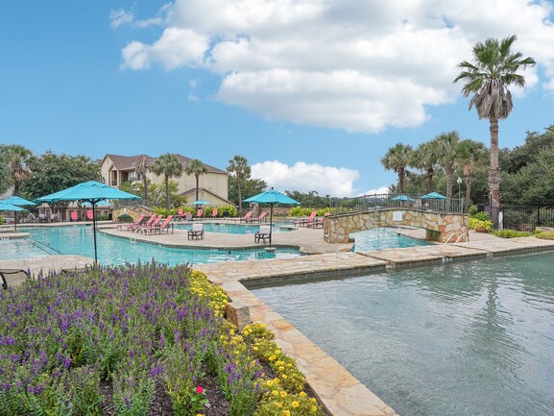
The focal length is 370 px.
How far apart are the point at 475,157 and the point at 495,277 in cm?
2379

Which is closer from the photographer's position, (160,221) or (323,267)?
(323,267)

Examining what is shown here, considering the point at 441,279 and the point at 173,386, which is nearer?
the point at 173,386

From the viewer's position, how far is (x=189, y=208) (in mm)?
38573

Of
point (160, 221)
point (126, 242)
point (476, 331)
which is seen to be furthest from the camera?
point (160, 221)

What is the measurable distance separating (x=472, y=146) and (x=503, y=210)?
8.36 meters

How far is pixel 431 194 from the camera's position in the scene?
25349mm

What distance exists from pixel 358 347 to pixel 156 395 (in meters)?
3.09

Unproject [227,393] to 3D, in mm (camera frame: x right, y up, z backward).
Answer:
(-381, -1416, -2824)

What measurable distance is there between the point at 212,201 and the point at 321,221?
26517 millimetres

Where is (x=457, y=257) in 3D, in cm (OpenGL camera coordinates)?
(592, -164, -1202)

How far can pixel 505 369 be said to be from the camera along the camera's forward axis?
4510 mm

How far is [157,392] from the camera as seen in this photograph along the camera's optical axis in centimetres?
287

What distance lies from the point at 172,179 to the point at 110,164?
10.2 metres

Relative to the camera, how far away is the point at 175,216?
34.7 metres

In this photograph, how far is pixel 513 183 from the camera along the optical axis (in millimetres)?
29866

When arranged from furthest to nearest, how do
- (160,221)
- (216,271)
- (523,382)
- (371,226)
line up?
(160,221)
(371,226)
(216,271)
(523,382)

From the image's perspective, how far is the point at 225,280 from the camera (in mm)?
8056

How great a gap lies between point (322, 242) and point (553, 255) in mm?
8914

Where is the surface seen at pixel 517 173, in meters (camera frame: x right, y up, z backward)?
(20.96, 3.00, -31.80)

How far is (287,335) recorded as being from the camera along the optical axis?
187 inches

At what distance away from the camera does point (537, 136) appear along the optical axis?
34650 millimetres

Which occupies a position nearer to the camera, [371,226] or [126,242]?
[371,226]
